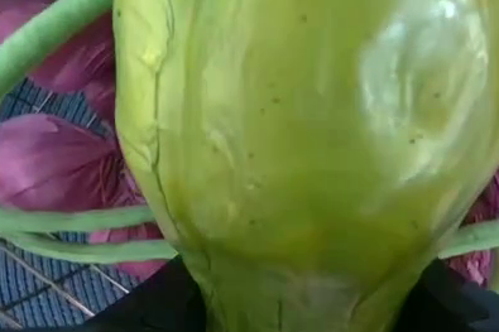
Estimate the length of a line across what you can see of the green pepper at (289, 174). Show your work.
Real size ≈ 6.1 cm
Opposite edges: (134, 174), (492, 174)
Size in the image = 492 - 134 = 358 px
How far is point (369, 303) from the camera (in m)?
0.07
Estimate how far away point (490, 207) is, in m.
0.12
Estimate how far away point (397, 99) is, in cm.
5.9
